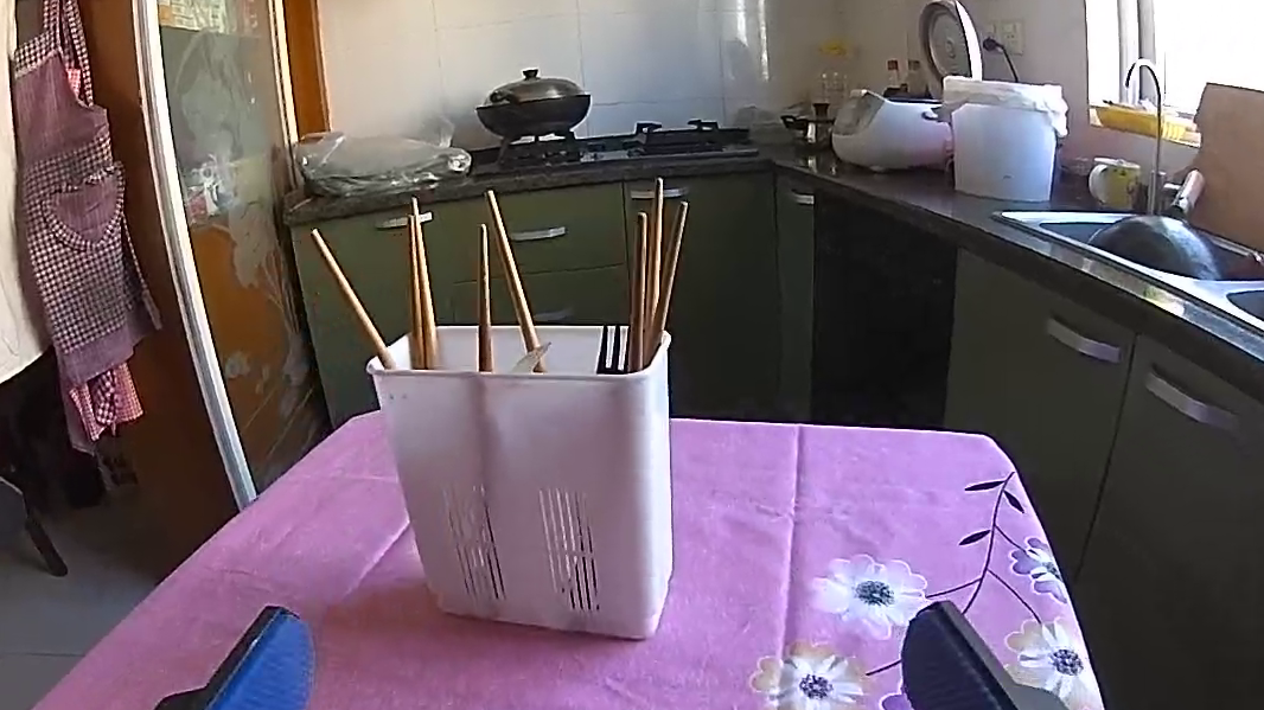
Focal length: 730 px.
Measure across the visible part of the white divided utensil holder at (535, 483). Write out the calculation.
Real span ≈ 15.8 cm
Opposite edges: (518, 334), (523, 622)
Apparent span = sqrt((523 - 518)^2 + (622 - 334)^2) = 288 px
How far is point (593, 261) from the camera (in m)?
1.856
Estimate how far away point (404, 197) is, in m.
1.722
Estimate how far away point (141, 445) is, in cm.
139.0
